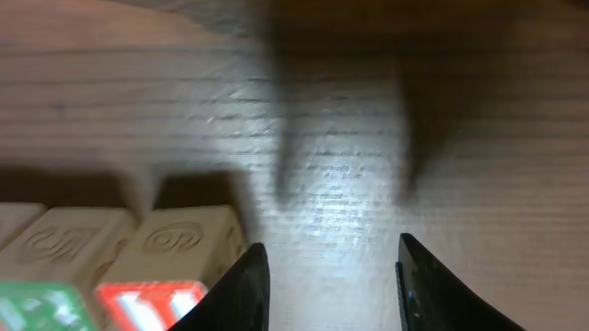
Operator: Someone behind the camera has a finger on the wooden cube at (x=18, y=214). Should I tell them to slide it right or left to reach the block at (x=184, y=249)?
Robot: right
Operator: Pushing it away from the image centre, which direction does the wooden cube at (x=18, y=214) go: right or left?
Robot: left
